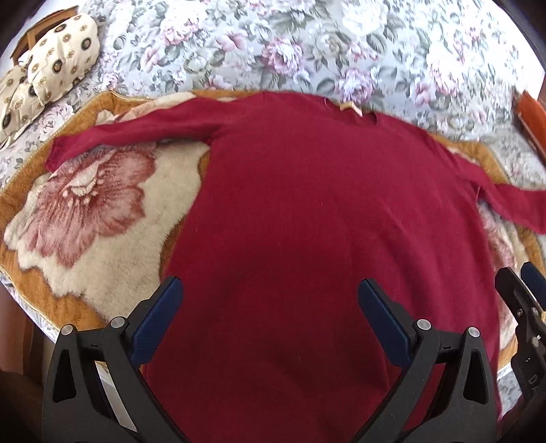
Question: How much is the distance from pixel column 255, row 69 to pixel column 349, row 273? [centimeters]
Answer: They're about 40.0 cm apart.

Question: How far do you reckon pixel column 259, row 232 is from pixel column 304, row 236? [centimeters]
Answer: That's roughly 3.5 cm.

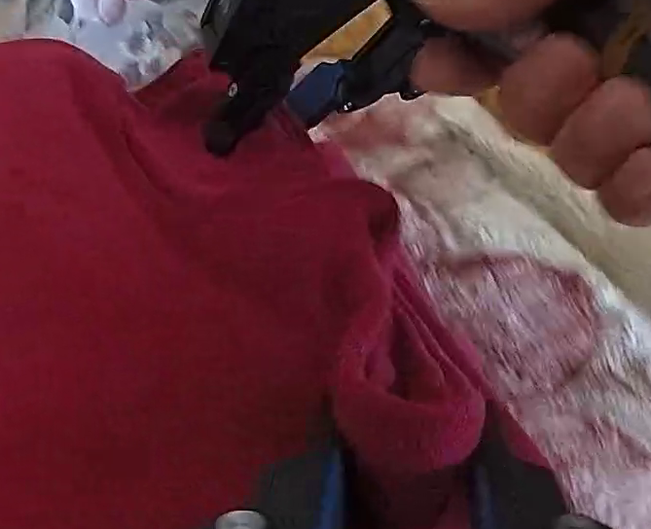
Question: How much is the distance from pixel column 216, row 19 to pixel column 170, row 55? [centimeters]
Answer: They're about 28.1 cm apart.

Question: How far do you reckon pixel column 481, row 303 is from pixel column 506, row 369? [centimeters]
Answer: That's roughly 3.2 cm.

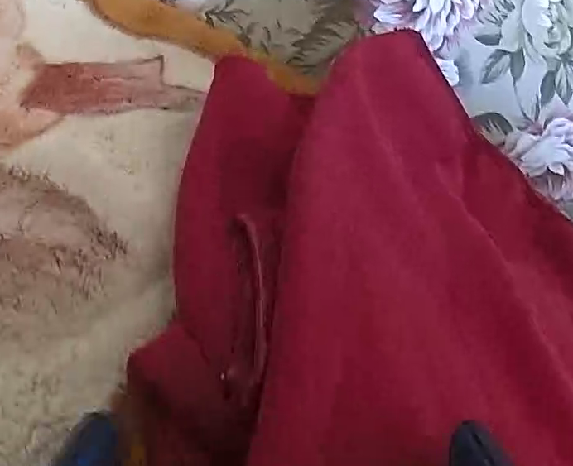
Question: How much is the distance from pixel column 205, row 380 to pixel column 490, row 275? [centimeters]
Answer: They're about 11.2 cm apart.

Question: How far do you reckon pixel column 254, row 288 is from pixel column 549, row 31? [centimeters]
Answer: That's roughly 27.9 cm.

